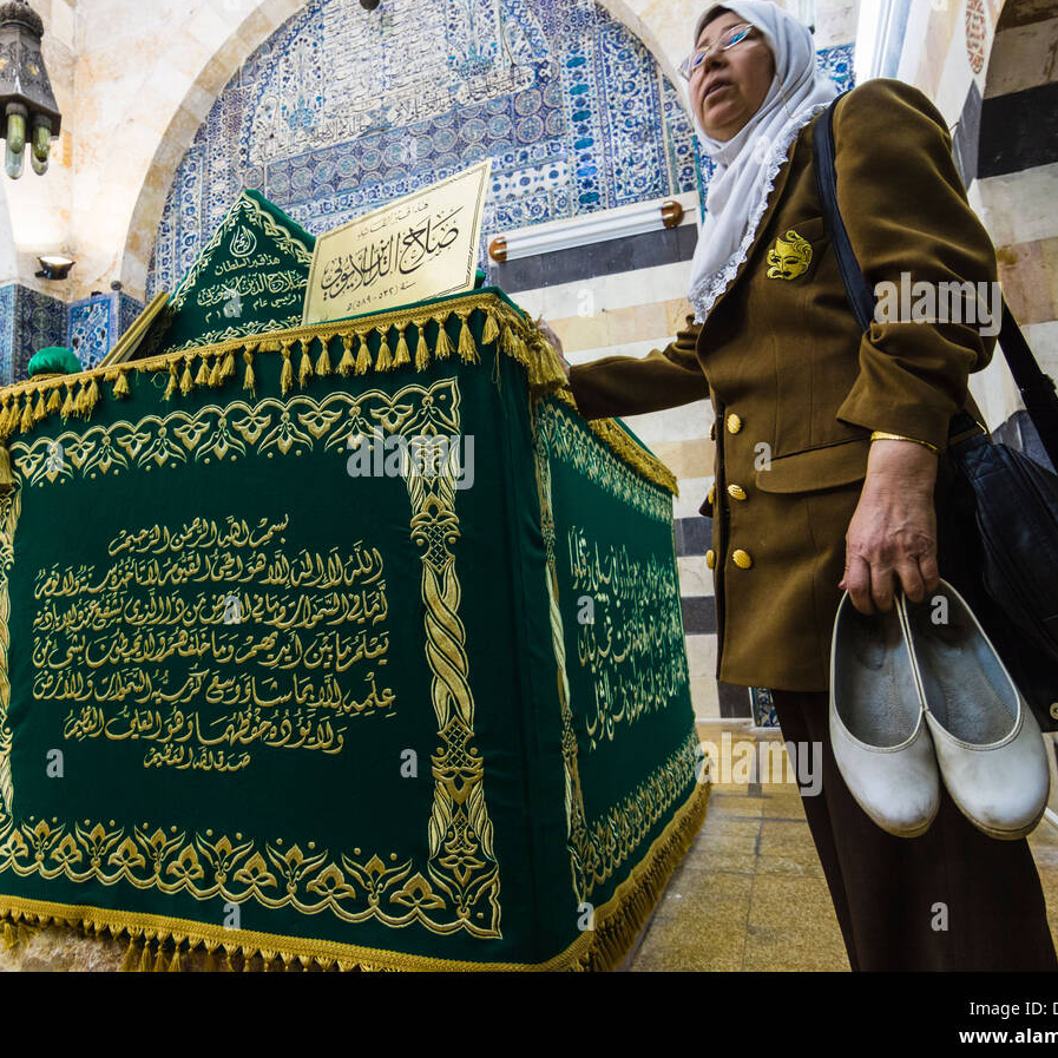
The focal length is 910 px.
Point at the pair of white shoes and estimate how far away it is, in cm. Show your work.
Pixel: (932, 718)
Edges: (843, 596), (1012, 838)
Size in pixels = √((1012 - 843)² + (838 - 596)²) = 295 px
Real size ≈ 28.3 cm
Distance from the camera = focal length · real size / size in pixels = 910 · 28.3 / 295 = 87.3 cm
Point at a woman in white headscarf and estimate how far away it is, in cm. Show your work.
Pixel: (828, 445)
Edges: (759, 0), (912, 967)
Size in pixels = √((912 - 759)² + (967 - 0)²) = 979 px
Real size ≈ 113.4 cm
Distance from the camera = focal length · real size / size in pixels = 910 · 113.4 / 979 = 105.4 cm
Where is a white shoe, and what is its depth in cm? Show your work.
Pixel: (977, 718)
Edges: (927, 596), (1023, 835)
Size in pixels = √((1023 - 927)² + (835 - 596)²) = 258 px
Real size ≈ 24.1 cm
Distance from the camera = focal length · real size / size in pixels = 910 · 24.1 / 258 = 85.0 cm
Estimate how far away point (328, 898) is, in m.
1.464
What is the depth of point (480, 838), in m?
1.380
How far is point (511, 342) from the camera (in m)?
1.480
